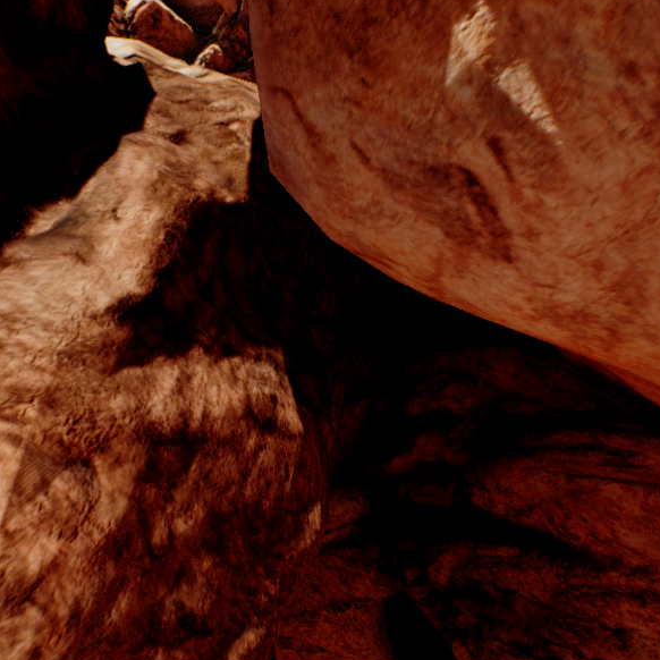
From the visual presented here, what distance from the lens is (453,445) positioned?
9.07 metres

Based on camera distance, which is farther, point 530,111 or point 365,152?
point 365,152

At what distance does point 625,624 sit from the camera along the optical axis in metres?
6.15

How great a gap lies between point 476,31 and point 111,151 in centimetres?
557

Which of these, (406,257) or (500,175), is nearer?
(500,175)

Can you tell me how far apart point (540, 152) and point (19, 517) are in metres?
5.48

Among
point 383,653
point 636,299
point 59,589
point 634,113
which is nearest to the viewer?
point 634,113

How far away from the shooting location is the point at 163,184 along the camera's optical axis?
545 centimetres

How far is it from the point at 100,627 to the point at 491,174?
222 inches

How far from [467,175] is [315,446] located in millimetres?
6048

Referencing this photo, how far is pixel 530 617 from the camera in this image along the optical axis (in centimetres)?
703

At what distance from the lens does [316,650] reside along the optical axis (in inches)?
443

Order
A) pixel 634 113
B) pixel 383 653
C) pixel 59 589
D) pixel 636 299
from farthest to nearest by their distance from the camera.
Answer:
pixel 383 653, pixel 59 589, pixel 636 299, pixel 634 113

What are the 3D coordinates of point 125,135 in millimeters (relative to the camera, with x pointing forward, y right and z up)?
(6126, -3541, 3367)

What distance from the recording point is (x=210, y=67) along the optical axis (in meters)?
19.7

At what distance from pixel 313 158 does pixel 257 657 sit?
24.4ft

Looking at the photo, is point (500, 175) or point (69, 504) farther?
point (69, 504)

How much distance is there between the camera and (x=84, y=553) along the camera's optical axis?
11.7 feet

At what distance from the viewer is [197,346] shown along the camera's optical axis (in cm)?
558

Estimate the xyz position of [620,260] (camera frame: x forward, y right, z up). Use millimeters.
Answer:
(3044, 2424, 587)

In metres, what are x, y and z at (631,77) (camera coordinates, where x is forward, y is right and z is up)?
(2.51, 2.10, 1.76)

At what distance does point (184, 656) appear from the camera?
14.7 feet

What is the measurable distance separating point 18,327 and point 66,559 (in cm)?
243
